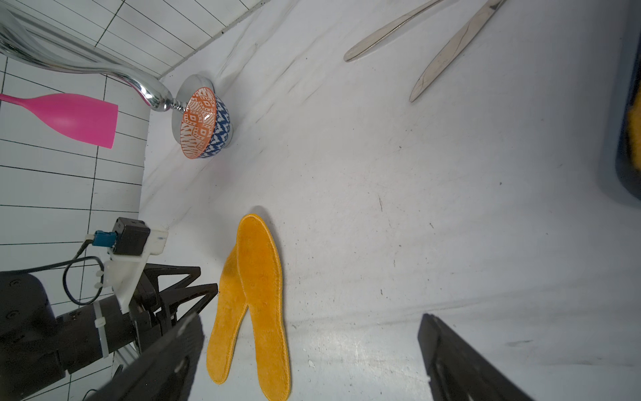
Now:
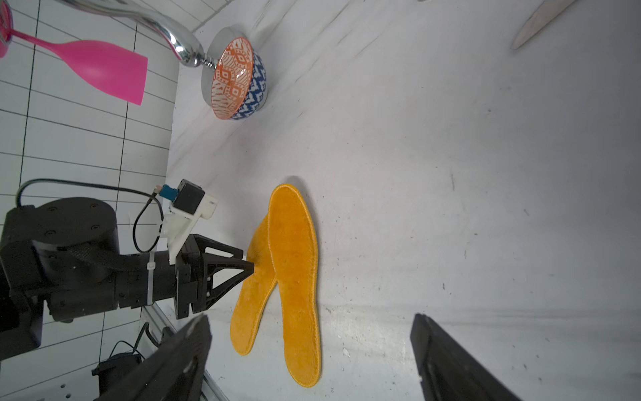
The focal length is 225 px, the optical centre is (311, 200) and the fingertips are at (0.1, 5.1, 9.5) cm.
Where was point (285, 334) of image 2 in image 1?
[257, 355]
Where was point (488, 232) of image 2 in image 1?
[408, 243]
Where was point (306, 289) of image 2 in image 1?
[273, 309]
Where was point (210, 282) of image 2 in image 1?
[174, 318]
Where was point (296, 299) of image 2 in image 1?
[265, 320]
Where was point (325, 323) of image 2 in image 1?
[292, 339]
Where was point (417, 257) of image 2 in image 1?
[360, 269]
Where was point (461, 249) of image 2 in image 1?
[391, 258]
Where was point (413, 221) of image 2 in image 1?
[355, 238]
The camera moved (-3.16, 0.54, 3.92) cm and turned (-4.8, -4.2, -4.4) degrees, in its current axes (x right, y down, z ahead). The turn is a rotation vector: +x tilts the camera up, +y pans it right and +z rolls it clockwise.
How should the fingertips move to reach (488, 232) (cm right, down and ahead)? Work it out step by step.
In image 1: (408, 243)
Lens distortion: small
With the camera's turn undone = (408, 243) rotated by (4.8, 4.2, 4.4) degrees = (424, 233)
Disparity in x = 424 - 488 = -64 px
Pixels from centre = 424 - 311 = 113 px
Depth = (focal length × move right - pixels from centre × move ahead) / disparity = (225 × (-3.16) - 113 × 3.92) / (-64) = (-711 - 442.96) / (-64) = -1153.96 / (-64) = 18.0 cm
Right of the camera ≈ 14.2 cm
Down from the camera ≈ 2.4 cm
Offset = (right, down, depth) - fingertips = (14.2, 2.4, 18.0) - (0.1, 5.1, 9.5) = (14.1, -2.7, 8.5) cm
Would closing now pinch that exact spot? no
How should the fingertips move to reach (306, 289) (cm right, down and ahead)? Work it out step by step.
In image 1: (273, 309)
Lens distortion: small
With the camera's turn undone = (273, 309) rotated by (4.8, 4.2, 4.4) degrees = (284, 283)
Disparity in x = 284 - 306 = -22 px
Pixels from centre = 284 - 311 = -27 px
Depth = (focal length × move right - pixels from centre × move ahead) / disparity = (225 × (-3.16) - (-27) × 3.92) / (-22) = (-711 - (-105.84)) / (-22) = -605.16 / (-22) = 27.5 cm
Right of the camera ≈ -0.6 cm
Down from the camera ≈ 10.1 cm
Offset = (right, down, depth) - fingertips = (-0.6, 10.1, 27.5) - (0.1, 5.1, 9.5) = (-0.7, 5.0, 18.0) cm
Would closing now pinch that exact spot? no
